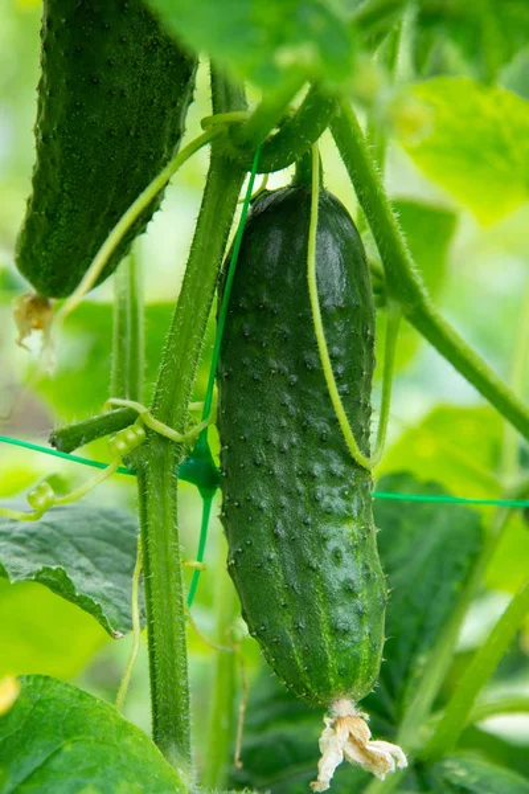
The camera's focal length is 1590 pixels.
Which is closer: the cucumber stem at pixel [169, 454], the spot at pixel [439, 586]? The nearer one is the cucumber stem at pixel [169, 454].
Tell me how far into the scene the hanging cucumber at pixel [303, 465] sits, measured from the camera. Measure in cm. About 34.9 centimetres from the camera.
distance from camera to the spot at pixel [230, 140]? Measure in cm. Approximately 33.5 centimetres.
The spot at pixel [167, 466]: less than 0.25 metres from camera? No
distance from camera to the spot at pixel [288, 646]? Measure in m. I'd say 0.342 metres.
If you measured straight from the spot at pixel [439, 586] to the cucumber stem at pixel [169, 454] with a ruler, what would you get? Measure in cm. About 15.0 centimetres, straight-line.
